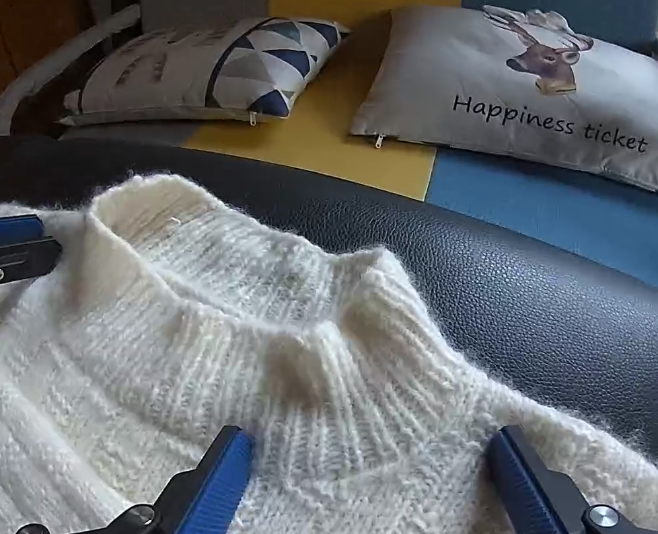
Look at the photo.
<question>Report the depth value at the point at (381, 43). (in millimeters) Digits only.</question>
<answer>725</answer>
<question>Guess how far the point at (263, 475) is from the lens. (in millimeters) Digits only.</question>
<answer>105</answer>
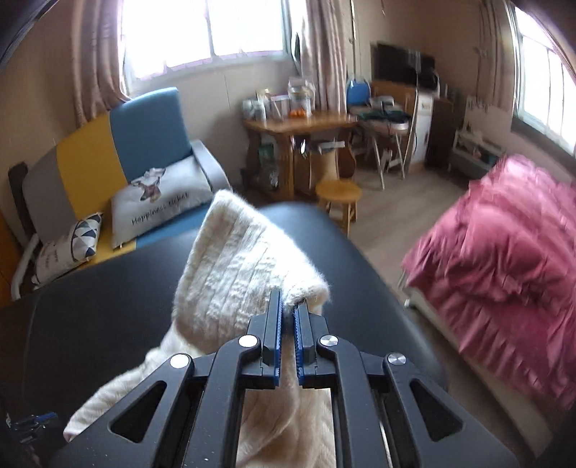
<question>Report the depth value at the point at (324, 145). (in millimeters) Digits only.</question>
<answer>1070</answer>
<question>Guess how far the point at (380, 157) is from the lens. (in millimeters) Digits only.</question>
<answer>1454</answer>
